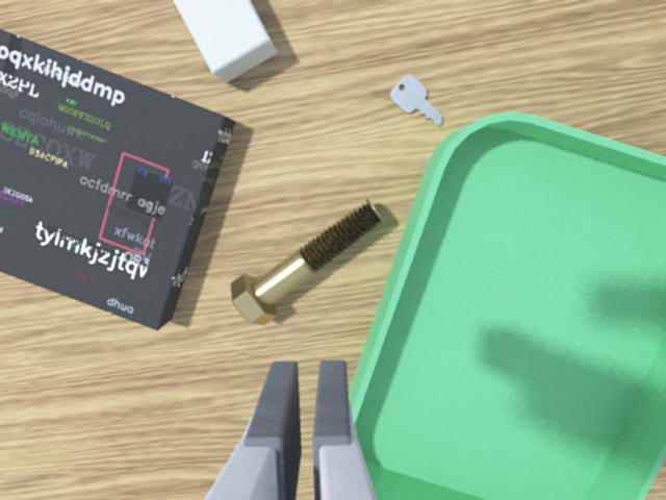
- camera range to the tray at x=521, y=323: 28.1 centimeters
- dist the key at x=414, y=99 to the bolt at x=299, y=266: 12.7 centimeters
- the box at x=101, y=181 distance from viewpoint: 25.6 centimeters
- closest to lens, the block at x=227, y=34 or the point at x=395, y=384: The block at x=227, y=34
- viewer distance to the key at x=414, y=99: 25.9 centimeters
